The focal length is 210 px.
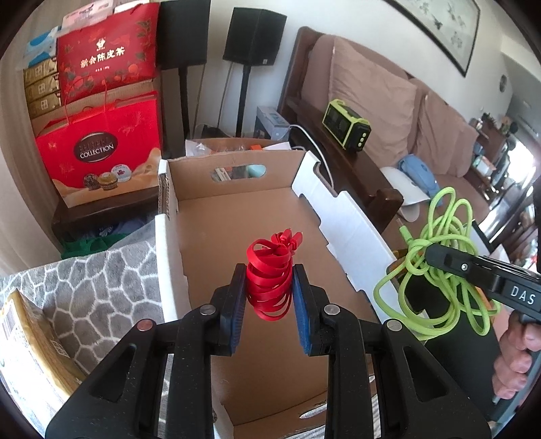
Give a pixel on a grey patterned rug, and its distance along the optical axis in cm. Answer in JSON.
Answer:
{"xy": [95, 287], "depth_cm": 14.5}

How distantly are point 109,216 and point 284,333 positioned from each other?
1.729ft

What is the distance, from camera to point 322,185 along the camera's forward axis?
23.5 cm

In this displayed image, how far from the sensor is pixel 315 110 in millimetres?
692

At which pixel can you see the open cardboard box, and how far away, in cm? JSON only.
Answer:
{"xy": [233, 223], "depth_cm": 23.2}

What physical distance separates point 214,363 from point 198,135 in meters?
0.841

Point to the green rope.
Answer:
[436, 270]

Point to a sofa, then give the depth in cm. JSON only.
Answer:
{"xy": [372, 98], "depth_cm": 64.8}

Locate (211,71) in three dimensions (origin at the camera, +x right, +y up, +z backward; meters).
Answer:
(-0.227, 0.581, -0.656)

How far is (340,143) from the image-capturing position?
0.476m

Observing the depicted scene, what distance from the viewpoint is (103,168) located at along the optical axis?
37.7 centimetres

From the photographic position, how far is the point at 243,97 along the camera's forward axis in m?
0.724

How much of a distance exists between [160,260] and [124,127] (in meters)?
0.394

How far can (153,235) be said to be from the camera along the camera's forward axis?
231 mm

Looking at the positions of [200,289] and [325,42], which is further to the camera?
[325,42]

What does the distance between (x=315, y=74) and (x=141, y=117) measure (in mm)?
680

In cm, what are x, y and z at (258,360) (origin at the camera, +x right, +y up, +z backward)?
(-0.9, -11.7, -14.2)

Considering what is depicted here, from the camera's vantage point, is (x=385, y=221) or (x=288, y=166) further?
(x=385, y=221)

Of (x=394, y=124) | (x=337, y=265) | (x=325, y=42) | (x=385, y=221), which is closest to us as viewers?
(x=337, y=265)

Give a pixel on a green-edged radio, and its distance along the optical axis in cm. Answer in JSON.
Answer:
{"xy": [347, 125], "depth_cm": 44.0}

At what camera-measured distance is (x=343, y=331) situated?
2.56 inches

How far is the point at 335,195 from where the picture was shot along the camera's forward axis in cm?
22.4
